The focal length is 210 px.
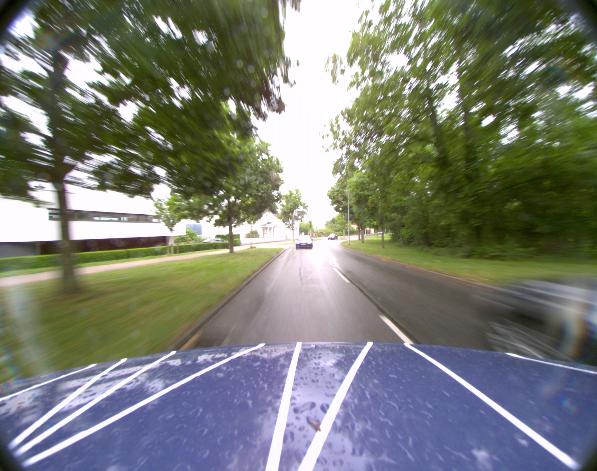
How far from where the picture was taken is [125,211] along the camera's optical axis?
23905 millimetres

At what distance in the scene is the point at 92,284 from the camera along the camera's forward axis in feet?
21.4

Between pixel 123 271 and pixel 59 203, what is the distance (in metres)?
6.63

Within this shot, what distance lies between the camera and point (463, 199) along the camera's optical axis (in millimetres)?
10153

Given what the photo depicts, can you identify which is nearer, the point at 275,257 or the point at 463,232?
the point at 463,232

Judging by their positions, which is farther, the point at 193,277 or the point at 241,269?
the point at 241,269

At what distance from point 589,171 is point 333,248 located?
1759 cm

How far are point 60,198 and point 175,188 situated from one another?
2.51 metres

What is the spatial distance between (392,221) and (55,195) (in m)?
27.5

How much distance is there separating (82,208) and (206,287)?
79.5 feet

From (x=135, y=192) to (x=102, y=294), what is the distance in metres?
3.27

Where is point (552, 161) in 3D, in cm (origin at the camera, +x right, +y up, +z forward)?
(1170, 355, 971)

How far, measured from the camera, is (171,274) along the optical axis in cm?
792

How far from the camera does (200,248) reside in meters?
24.9

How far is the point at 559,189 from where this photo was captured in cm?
985

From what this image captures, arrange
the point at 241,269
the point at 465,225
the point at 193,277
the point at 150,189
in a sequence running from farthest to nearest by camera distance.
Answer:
the point at 465,225 > the point at 241,269 > the point at 193,277 > the point at 150,189

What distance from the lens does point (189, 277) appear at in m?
7.26

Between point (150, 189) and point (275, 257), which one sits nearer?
point (150, 189)

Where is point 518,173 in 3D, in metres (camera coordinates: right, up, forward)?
(9.71, 2.85, 9.30)

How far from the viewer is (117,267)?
11.2 metres

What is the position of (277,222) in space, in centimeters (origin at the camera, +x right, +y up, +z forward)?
(-512, 366, 4831)

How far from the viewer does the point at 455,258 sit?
36.7 feet

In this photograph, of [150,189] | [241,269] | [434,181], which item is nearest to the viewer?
[150,189]
